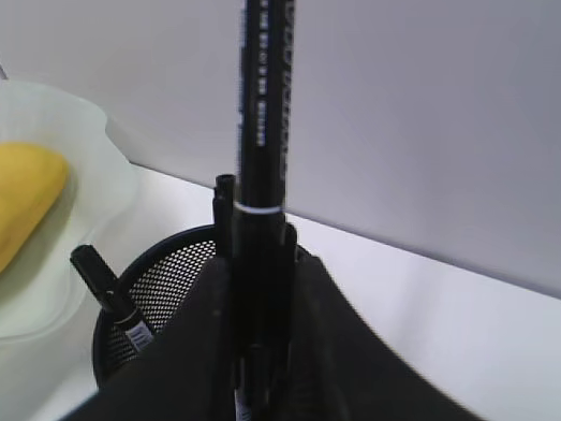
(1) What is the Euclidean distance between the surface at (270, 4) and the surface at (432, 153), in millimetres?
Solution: ~184mm.
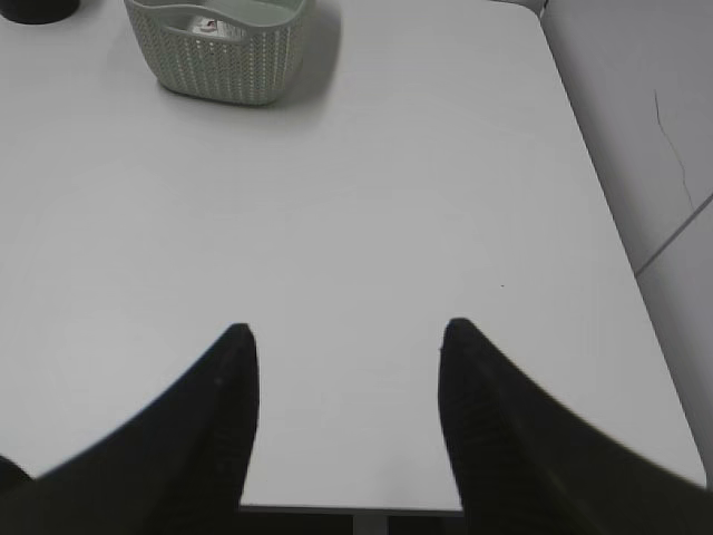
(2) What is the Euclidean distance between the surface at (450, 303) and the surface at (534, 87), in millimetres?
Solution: ~292mm.
